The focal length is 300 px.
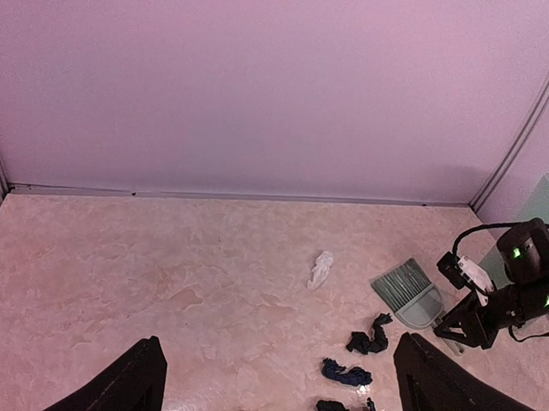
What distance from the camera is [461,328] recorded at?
35.3cm

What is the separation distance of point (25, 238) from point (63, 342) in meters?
0.184

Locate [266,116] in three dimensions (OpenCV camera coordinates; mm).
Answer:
(-14, -143, 468)

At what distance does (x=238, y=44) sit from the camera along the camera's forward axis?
1.239 feet

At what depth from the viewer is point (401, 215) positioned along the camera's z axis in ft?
2.068

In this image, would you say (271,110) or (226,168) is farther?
(226,168)

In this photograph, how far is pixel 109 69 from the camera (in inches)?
13.84

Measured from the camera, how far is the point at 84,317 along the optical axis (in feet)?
0.979

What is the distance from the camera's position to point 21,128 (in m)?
0.360

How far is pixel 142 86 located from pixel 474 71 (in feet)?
2.006

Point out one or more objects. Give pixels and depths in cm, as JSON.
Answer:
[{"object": "white scrap", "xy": [321, 269], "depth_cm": 44.8}]

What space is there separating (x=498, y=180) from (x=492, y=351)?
54.1 centimetres

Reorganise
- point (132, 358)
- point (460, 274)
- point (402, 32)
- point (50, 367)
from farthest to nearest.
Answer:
point (402, 32)
point (460, 274)
point (50, 367)
point (132, 358)

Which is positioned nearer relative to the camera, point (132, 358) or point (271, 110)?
point (132, 358)

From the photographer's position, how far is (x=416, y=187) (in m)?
0.676

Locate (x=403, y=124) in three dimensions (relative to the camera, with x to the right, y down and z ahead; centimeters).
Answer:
(24.8, -15.8, 53.7)

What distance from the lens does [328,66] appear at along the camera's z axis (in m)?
0.430

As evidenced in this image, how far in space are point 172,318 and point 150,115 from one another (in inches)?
11.52
